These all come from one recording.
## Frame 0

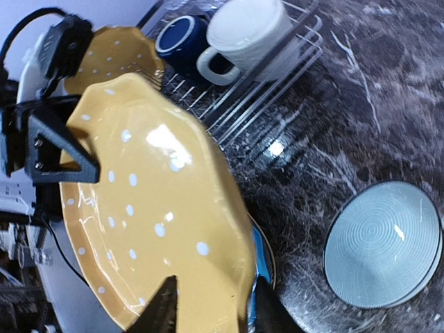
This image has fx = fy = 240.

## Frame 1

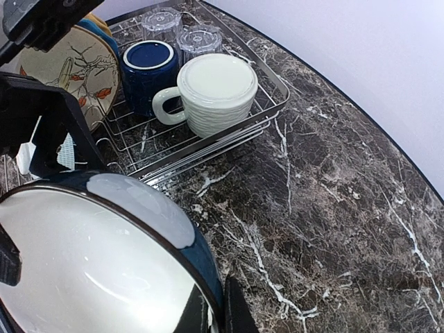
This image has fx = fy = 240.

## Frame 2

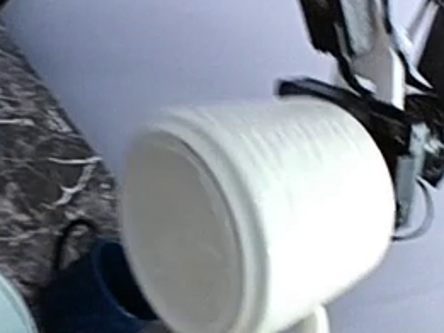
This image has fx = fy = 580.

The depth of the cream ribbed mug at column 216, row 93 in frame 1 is 10.5in.
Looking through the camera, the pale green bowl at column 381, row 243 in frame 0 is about 7.3in away.
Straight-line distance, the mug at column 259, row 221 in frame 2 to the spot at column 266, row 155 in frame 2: 1.1in.
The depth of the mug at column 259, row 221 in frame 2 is 8.1in.
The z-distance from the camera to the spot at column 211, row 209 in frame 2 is 8.4in.
